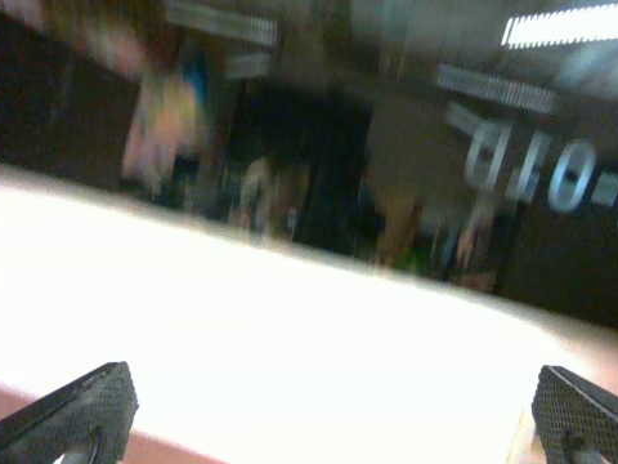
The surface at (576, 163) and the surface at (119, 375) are 0.794 metres apart.
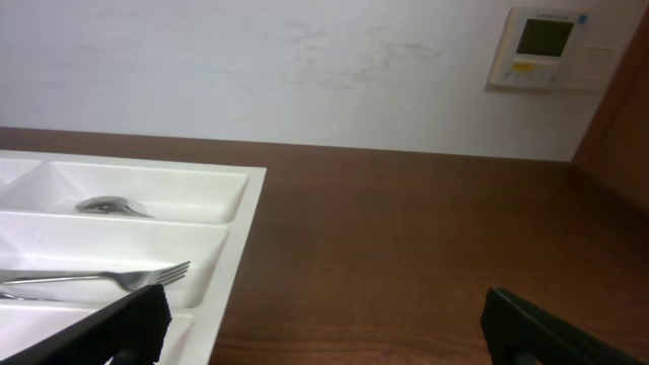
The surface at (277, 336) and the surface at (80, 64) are 0.559 metres apart.
